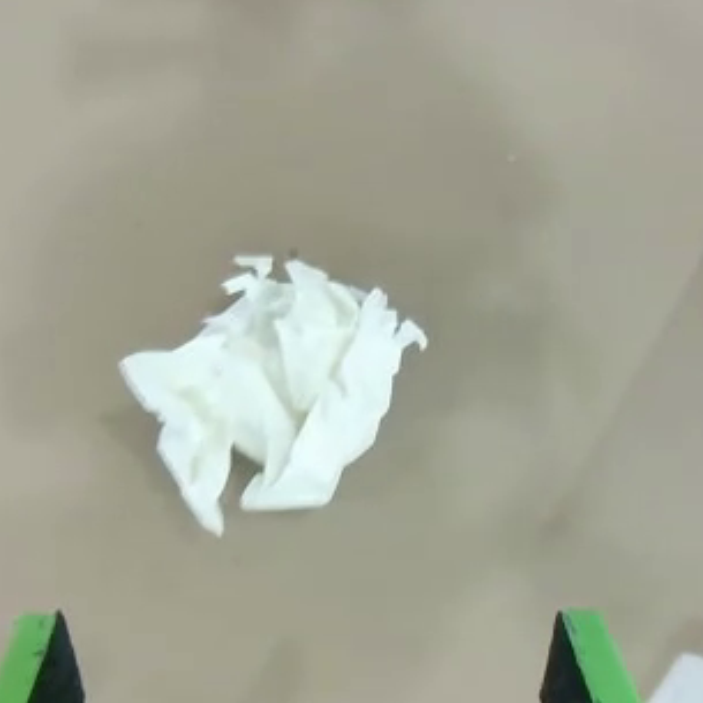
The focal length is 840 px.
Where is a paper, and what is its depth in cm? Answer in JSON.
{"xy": [282, 383], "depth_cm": 22.0}
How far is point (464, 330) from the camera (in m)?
0.238
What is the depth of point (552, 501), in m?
0.266
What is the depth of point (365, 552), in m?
0.263
